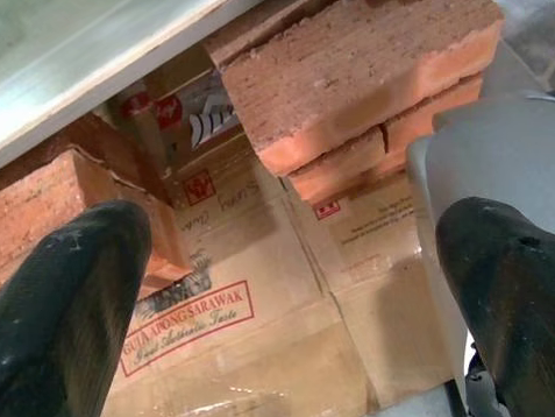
Query: Compare the point at (49, 19) with the point at (271, 242): which one is closer to the camera?
Result: The point at (49, 19).
Query: Please report the distance between the lens and the point at (319, 247).
Result: 51.0 cm.
Query: Which has the lower depth value, the point at (318, 15) or the point at (243, 404)?
Result: The point at (318, 15).
Query: What is the distance between the camera and the point at (98, 132)?
Result: 49.0 cm.
Query: Distance of the point at (207, 401) from the lens?
Result: 50.5 cm.
Query: The point at (318, 15) from the point at (49, 19), distance?
Result: 22.7 cm.
